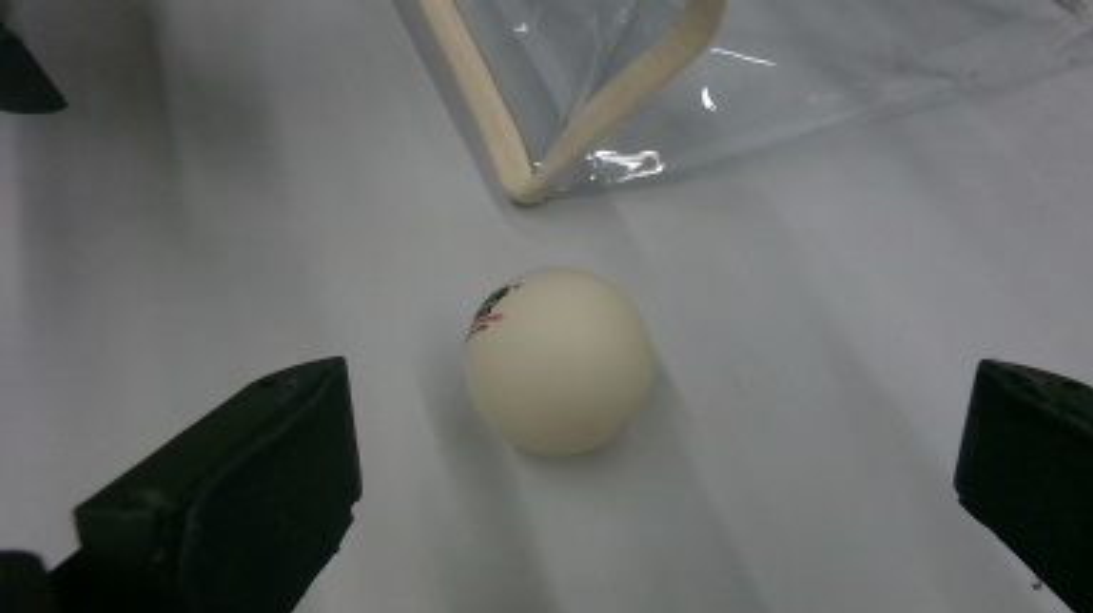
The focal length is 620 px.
> If the bag at (800,72) gets towed away from the middle of the image, which side goes last, right or left?
left
> Would the test x > width / 2 evaluate to true for the bag at (800,72)?
yes
